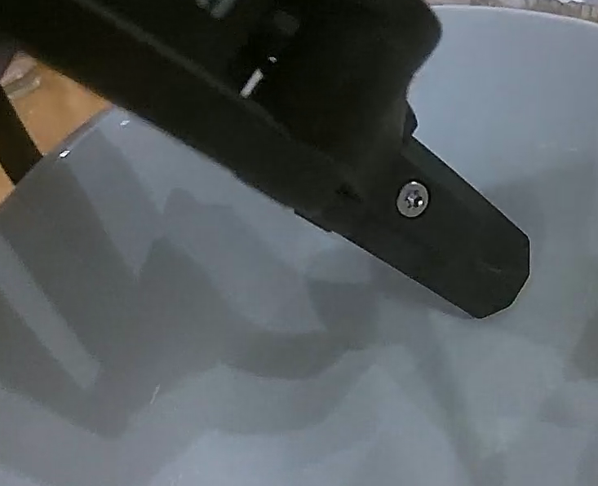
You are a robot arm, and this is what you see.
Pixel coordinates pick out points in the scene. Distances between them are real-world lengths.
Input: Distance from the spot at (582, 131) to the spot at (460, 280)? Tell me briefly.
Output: About 0.039 m.
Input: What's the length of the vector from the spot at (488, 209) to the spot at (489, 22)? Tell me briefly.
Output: The distance is about 0.037 m.
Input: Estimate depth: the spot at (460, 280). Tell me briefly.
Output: I'd estimate 0.090 m.
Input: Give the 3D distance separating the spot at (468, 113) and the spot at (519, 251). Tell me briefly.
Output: Looks like 0.030 m.
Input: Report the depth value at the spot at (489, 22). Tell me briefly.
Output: Maybe 0.085 m.
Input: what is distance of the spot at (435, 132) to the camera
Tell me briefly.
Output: It's about 0.098 m away.
